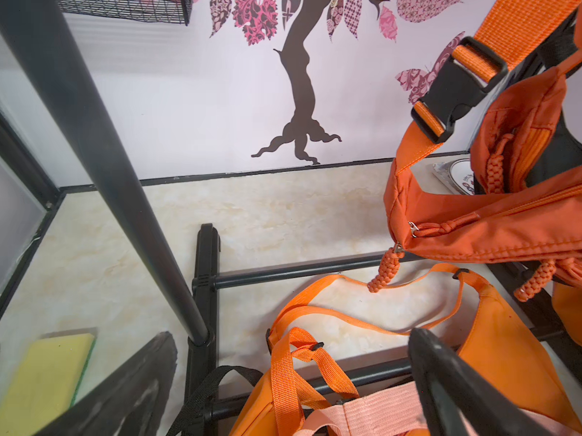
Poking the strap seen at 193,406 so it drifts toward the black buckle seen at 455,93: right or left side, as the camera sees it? left
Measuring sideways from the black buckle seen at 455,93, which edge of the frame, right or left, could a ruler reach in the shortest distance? right
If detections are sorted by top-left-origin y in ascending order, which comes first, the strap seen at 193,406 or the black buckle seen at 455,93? the black buckle
